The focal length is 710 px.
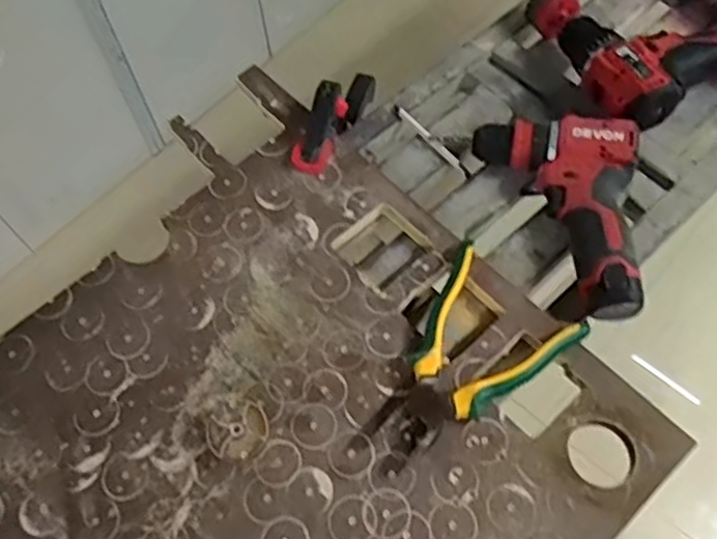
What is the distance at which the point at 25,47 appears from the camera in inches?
57.60

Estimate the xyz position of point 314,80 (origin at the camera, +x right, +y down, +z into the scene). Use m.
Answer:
(-0.120, -0.517, 1.931)

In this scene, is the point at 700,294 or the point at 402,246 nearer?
the point at 402,246

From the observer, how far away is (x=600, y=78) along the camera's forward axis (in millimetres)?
666

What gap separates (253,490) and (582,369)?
27.6 centimetres

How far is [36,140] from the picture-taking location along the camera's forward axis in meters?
1.547

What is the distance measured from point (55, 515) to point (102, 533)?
0.039m

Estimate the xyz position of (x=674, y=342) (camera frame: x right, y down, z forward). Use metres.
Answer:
(0.738, 0.171, 1.652)

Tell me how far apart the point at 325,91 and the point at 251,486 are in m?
0.357

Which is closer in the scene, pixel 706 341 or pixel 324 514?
pixel 324 514

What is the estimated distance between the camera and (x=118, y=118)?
1.624 metres

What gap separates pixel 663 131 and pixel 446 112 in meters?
0.214

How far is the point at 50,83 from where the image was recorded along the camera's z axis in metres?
1.522

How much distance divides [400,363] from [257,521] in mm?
164

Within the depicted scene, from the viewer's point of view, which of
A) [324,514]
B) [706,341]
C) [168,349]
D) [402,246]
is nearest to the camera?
[324,514]

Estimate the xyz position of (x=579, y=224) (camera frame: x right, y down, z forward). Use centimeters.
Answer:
(19.4, -3.9, 61.8)

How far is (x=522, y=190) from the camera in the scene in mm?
667

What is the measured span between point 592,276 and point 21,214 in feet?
4.485

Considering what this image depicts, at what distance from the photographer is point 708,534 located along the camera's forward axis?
130.5cm

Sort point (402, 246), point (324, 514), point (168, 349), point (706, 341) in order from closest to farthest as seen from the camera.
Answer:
point (324, 514), point (168, 349), point (402, 246), point (706, 341)

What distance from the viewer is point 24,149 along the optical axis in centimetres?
153.5

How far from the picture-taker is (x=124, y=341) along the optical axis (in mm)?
592

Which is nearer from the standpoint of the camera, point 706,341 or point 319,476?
point 319,476
